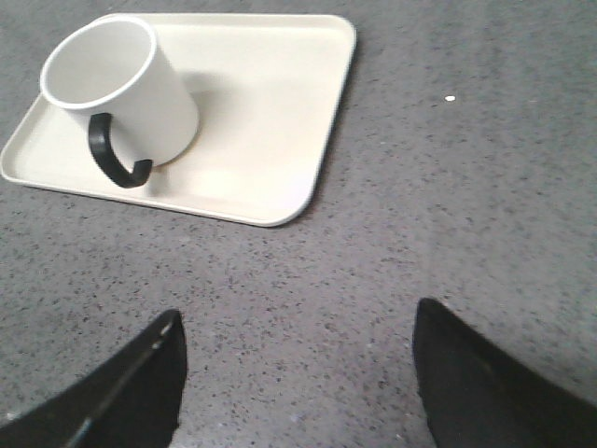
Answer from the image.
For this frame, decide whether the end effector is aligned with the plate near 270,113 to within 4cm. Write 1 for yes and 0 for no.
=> 1
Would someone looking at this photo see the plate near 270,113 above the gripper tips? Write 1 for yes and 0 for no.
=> 1
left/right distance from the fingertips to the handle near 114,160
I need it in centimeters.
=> 13.3cm to the left
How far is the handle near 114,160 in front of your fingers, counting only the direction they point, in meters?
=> 0.220m
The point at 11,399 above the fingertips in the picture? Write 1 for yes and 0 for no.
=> 0
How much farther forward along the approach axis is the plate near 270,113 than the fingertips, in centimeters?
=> 30.5cm
